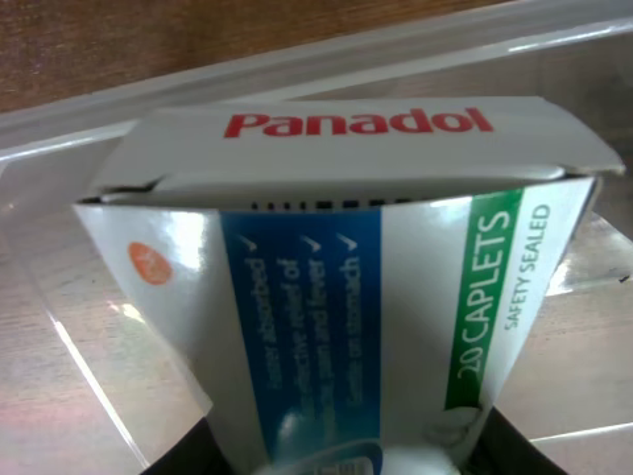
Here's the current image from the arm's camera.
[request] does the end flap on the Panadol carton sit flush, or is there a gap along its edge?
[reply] There's a visible gap along the edge of the flap, so it isn't sitting fully flush.
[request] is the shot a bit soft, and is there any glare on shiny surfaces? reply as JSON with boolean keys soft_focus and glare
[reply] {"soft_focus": true, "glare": true}
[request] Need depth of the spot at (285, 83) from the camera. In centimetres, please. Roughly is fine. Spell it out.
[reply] Fifteen centimetres
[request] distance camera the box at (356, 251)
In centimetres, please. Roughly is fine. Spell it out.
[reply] Five centimetres
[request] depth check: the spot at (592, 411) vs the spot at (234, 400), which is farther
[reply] The spot at (592, 411)
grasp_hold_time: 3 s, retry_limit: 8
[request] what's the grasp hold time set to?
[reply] 3 s
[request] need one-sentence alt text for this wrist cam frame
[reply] A white Panadol carton with blue and green panels seen close up in front of a clear plastic container on a wooden surface.
